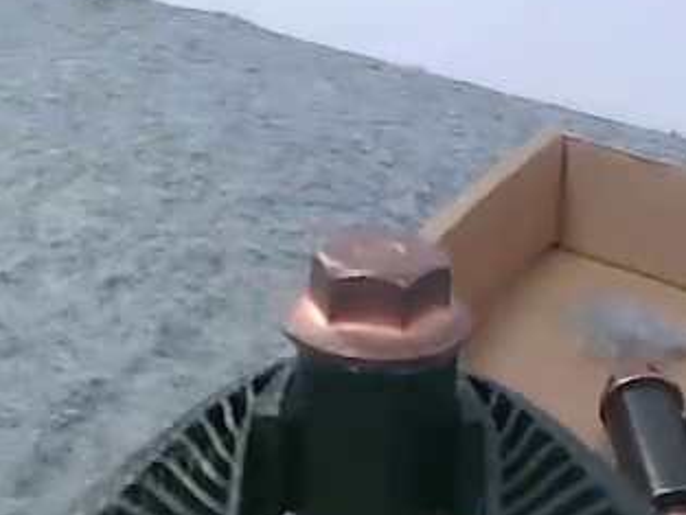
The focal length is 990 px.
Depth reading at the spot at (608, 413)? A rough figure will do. approx. 24 centimeters
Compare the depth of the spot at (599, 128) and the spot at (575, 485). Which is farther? the spot at (599, 128)
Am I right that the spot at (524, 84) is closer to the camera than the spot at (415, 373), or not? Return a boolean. false
